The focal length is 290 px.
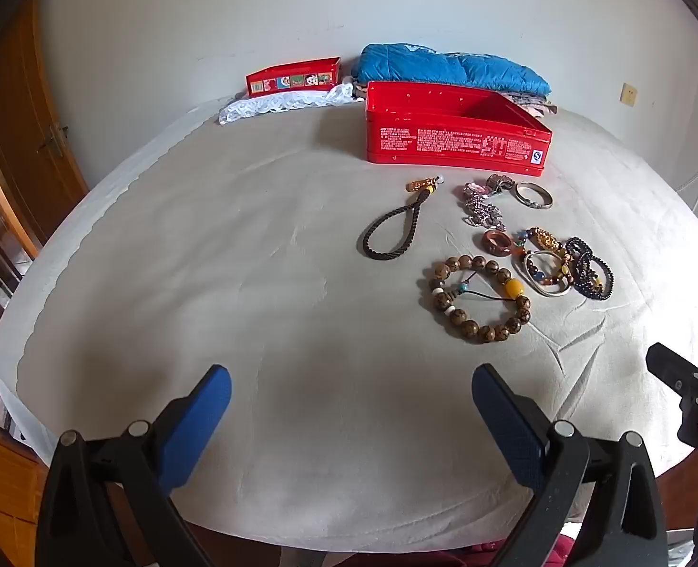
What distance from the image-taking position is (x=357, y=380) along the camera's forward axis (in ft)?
0.545

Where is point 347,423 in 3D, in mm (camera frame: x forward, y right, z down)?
(149, -1, 78)

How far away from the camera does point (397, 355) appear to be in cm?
17.5

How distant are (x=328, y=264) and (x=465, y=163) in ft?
0.771

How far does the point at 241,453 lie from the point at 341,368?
80mm

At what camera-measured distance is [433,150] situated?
321 millimetres

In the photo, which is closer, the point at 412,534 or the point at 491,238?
the point at 412,534

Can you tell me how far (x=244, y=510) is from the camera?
116 millimetres

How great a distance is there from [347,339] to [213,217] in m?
0.209

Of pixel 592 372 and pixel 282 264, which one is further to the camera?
pixel 282 264

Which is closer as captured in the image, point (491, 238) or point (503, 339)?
point (503, 339)

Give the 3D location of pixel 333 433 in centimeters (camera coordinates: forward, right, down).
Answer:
(14.6, -0.9, 8.2)

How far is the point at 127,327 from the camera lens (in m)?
0.199

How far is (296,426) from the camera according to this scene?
14.9 centimetres

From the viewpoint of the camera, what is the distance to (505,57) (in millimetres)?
631

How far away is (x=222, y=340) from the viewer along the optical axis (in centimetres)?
18.9

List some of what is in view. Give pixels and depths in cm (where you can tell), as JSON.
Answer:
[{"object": "red tin", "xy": [455, 136], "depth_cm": 30.3}, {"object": "wooden bead bracelet", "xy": [479, 298]}]

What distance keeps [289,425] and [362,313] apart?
0.087 meters
